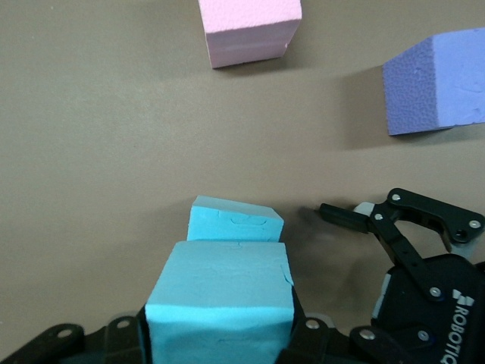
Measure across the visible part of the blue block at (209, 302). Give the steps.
True size ≈ 5.8 cm
Edge pixels: (147, 302), (292, 302)
Apparent size = 292 - 147 = 145 px
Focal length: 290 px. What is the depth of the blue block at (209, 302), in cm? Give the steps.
Distance from the camera = focal length * true size / apparent size = 290 * 5.8 / 145 = 11.6 cm
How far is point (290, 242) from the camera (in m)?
0.25
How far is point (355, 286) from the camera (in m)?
0.26
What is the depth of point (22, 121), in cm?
23.1
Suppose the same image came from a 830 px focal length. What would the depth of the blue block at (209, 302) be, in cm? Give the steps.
Distance from the camera = focal length * true size / apparent size = 830 * 5.8 / 145 = 33.2 cm
